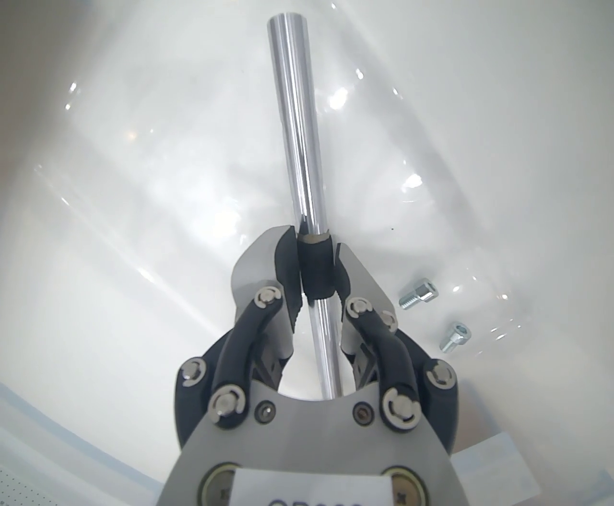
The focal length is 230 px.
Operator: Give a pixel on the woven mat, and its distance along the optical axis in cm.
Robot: not found
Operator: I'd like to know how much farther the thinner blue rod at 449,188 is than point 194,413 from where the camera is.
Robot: not in frame
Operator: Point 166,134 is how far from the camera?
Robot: 11.3 cm
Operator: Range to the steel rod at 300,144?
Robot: 10.3 cm
